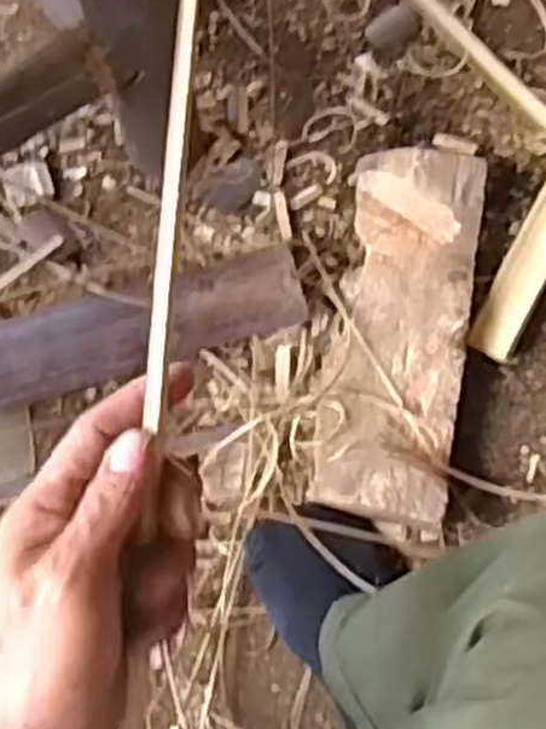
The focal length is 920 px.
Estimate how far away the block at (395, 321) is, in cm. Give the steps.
Endpoints: (440, 144), (390, 541)
Actual span ~ 31.6 cm
Span in pixels = sqrt((440 - 390)**2 + (541 - 144)**2) = 400 px
Distance = focal length * actual span / span in pixels = 920 * 31.6 / 400 = 72.7 cm
